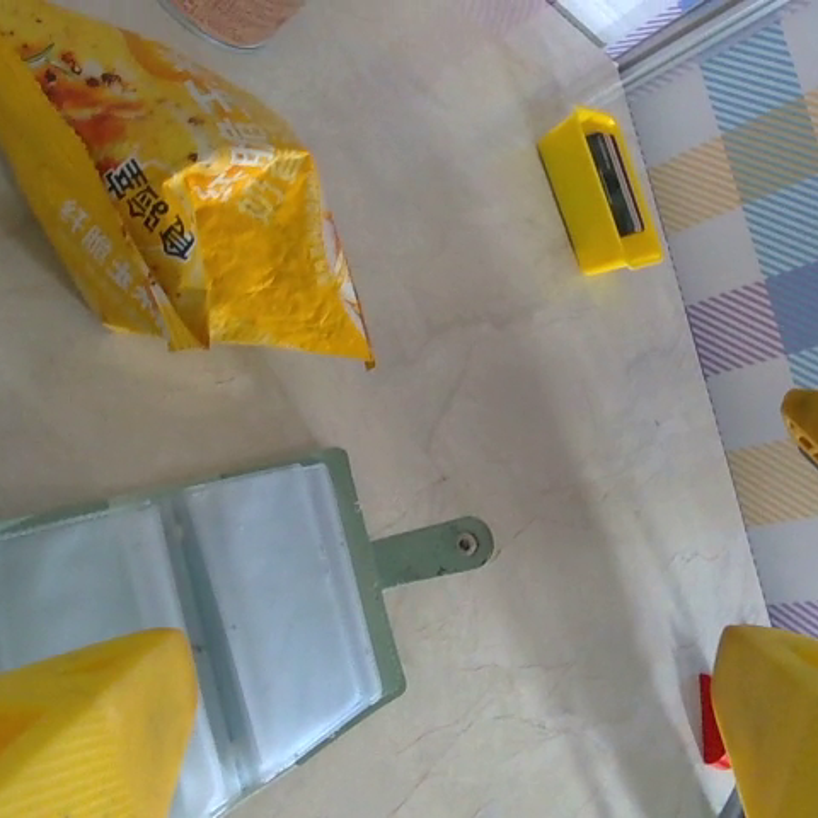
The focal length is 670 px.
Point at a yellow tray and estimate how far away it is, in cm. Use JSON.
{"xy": [570, 164], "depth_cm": 51.4}
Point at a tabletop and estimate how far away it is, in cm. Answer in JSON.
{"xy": [559, 425], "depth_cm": 44.3}
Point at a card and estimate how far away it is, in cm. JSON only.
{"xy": [616, 184], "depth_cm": 53.8}
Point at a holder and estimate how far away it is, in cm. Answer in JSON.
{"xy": [167, 599], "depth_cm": 20.2}
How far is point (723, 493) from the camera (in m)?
0.672
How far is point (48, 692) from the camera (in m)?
0.072
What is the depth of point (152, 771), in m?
0.082
